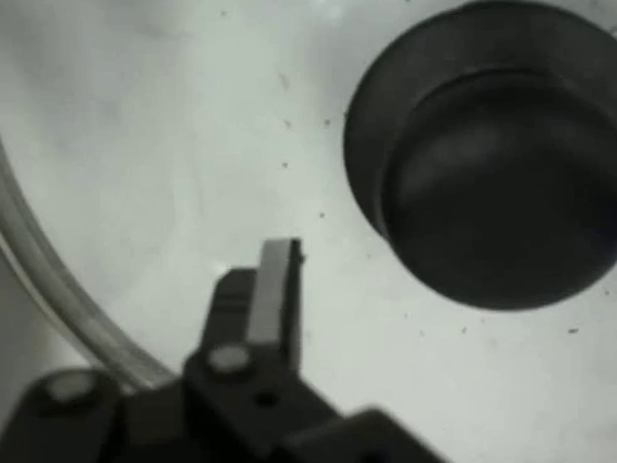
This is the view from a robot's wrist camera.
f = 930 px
camera to the spot at (165, 37) longer than camera to the spot at (443, 362)? no
camera to the spot at (34, 374) longer than camera to the spot at (240, 141)? yes
camera to the spot at (410, 95) longer than camera to the spot at (206, 120)? no
How far away does the spot at (258, 206) sit from the point where this was shot? 0.238 m
Can you measure the spot at (34, 374) to the spot at (240, 141)? 0.101 m
Let me check the distance from the spot at (410, 95) to the spot at (258, 206). 0.063 m
Length of the straight line joining the spot at (165, 37) and the spot at (206, 120)? 0.023 m
